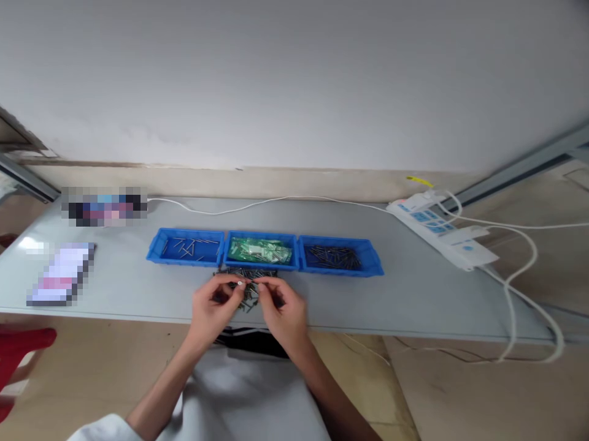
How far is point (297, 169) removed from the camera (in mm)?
478

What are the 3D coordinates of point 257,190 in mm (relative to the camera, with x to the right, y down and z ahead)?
(-98, -107, 514)

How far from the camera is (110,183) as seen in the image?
0.37 metres

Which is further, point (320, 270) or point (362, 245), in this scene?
point (362, 245)

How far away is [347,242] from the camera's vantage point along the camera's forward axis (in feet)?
1.58

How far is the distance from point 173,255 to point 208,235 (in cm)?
9.6

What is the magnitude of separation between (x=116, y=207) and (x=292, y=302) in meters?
0.46

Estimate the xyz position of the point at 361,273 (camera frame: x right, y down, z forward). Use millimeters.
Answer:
(121, 136, 435)

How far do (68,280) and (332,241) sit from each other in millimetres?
586

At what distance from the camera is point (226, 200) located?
20.93 inches

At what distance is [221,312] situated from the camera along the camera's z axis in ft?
0.91

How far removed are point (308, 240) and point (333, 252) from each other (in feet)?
0.23

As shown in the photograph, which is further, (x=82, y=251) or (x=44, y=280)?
(x=82, y=251)

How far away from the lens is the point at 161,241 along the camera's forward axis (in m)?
0.36

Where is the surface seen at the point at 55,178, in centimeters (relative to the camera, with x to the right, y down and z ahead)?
(-59.6, -14.5, 32.7)

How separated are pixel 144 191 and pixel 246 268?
35.5cm

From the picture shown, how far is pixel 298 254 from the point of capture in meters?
0.40

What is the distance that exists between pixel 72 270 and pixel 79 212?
0.560ft

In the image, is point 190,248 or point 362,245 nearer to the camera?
point 190,248

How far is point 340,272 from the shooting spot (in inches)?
16.71

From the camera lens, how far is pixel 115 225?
1.162 ft
